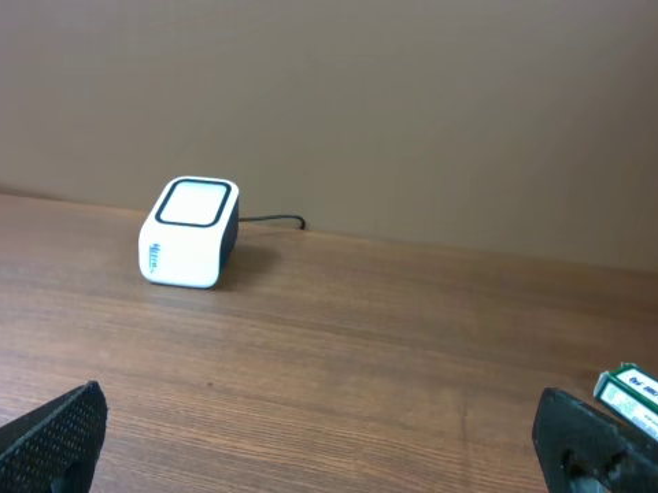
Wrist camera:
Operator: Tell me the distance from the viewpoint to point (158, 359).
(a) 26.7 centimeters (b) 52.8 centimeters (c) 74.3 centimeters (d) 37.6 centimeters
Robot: d
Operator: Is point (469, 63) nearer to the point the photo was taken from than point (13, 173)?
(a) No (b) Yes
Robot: b
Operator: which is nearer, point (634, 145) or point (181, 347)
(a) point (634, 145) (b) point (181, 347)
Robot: b
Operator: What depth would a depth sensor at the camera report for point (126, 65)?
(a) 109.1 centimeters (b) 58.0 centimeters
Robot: b
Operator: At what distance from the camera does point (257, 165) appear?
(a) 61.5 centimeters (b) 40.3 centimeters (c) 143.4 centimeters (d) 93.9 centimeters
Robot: a
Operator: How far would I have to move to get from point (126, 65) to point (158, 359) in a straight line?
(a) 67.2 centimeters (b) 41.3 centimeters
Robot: b
